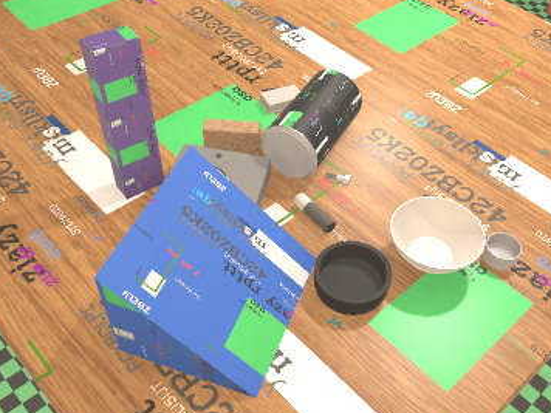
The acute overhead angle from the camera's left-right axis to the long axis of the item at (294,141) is 61°.
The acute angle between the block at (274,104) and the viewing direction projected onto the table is 64°.
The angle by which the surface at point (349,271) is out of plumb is 90°.
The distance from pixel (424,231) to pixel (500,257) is 8 cm.
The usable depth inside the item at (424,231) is 3 cm.
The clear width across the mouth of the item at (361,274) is 6 cm.
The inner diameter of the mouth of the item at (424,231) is 9 cm.
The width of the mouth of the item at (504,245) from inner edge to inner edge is 3 cm.
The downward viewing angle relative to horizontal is 47°.
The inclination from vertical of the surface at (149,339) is 0°.
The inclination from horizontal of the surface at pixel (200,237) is 40°.
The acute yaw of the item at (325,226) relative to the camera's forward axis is 39°.
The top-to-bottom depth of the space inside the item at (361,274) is 2 cm.
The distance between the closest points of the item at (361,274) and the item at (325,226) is 3 cm.
